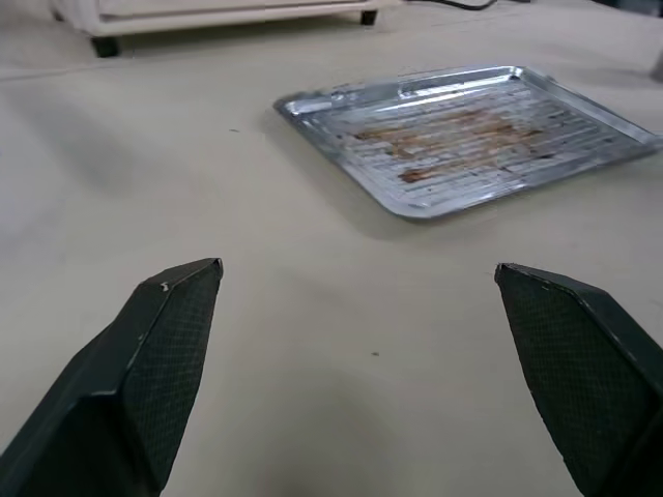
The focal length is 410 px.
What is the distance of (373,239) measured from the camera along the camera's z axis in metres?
0.191

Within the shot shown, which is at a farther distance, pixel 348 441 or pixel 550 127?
pixel 550 127

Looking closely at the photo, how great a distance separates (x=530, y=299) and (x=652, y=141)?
294mm

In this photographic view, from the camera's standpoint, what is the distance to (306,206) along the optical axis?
20.4 cm

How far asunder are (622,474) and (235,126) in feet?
0.817

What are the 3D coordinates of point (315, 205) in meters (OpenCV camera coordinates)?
(-0.008, -0.023, 0.206)

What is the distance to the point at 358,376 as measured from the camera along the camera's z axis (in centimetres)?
13.1

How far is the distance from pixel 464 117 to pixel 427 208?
0.125 metres

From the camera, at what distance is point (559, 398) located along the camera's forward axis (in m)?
0.075

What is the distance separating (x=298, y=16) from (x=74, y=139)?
238 mm

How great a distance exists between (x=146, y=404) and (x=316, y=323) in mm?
88

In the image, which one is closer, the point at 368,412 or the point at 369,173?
the point at 368,412

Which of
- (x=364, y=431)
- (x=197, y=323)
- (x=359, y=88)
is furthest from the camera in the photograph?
(x=359, y=88)

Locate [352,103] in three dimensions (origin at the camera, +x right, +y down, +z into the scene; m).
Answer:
(0.016, -0.105, 0.289)

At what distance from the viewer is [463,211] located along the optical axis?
0.704 ft

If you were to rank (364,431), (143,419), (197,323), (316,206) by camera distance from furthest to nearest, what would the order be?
(316,206)
(364,431)
(197,323)
(143,419)

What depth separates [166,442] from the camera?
69mm

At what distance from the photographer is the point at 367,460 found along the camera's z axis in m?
0.106

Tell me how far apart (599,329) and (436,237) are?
0.432ft

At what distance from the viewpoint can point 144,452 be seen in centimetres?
6.2

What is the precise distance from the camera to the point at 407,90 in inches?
12.15

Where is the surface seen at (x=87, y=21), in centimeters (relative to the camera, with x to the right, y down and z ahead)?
(-17.5, -16.6, 29.2)

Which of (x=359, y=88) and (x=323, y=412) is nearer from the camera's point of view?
(x=323, y=412)
